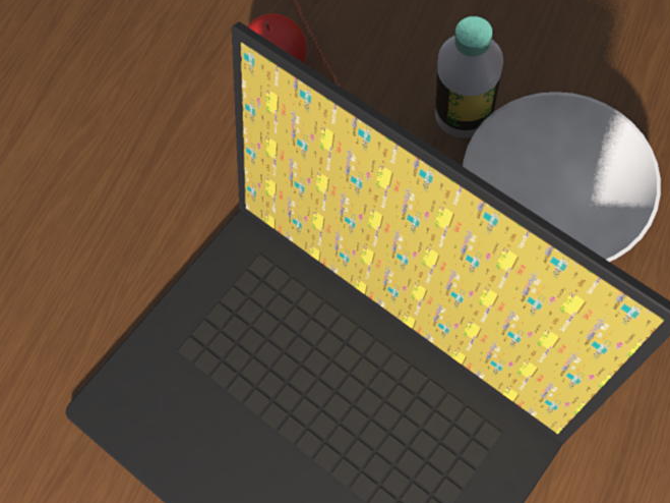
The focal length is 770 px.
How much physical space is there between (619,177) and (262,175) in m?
0.32

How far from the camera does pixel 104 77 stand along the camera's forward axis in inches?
31.49

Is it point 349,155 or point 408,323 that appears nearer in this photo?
point 349,155

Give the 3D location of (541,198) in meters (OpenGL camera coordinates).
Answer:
(0.191, 0.050, -0.706)

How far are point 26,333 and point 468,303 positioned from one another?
0.40 meters

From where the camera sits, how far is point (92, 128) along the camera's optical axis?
0.78 metres

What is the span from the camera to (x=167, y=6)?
0.82 m

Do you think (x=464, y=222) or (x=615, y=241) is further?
(x=615, y=241)

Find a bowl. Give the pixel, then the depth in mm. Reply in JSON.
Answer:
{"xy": [571, 167], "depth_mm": 713}

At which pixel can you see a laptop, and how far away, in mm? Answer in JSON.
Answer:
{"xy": [364, 325], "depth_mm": 672}

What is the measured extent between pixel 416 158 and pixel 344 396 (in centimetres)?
24.1

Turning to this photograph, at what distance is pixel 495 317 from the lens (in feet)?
1.85

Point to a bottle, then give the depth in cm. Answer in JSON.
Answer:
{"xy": [468, 78], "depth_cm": 65.1}

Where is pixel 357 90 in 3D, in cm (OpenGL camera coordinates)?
(2.2, 16.0, -76.8)

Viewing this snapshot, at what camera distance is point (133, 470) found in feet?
2.13

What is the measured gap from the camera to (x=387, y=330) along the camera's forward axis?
66.9 centimetres

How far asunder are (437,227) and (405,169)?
1.95 inches

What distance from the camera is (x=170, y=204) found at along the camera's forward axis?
744mm

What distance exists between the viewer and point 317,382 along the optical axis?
2.159 ft
